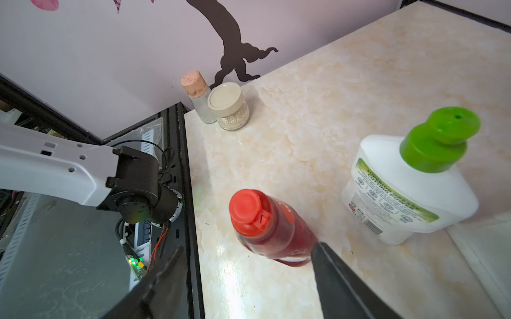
**Work out how much the end effector should move sideways and vertically to point at the green cap. I need it in cm.**
right 12.0, then up 4.0

**In this image, is the yellow-green dish soap bottle at 407,193 less than 6.2 centimetres from the tips of the fingers? Answer yes or no.**
No.

**How much do the fingers need to go left or right to get in line with the red bottle at 274,231? I need it in cm.**
right 1.7

**4.9 centimetres forward along the gripper axis — would that still leave it short of the red bottle at 274,231? Answer yes or no.**
No.

**Is the green cap still farther away than 6 centimetres along the line the tool tip is pointing? Answer yes or no.**
No.

